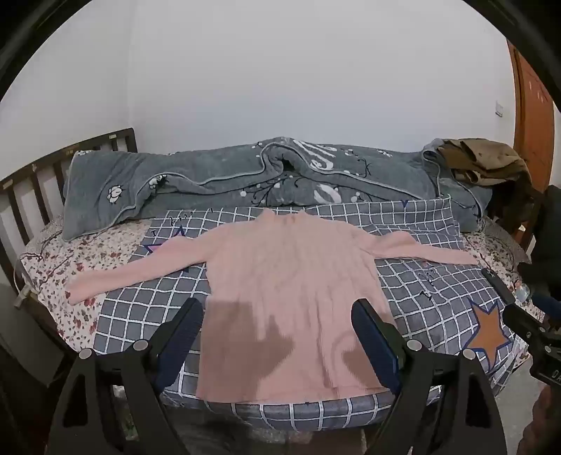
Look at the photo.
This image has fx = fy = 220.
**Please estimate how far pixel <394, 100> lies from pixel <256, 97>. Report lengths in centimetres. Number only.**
69.2

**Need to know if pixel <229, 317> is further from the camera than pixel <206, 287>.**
Nope.

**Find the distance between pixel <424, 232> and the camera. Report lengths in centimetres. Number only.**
58.5

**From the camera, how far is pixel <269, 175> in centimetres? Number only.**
67.1

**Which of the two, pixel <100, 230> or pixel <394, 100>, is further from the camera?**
pixel <394, 100>

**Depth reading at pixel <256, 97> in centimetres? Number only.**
85.3

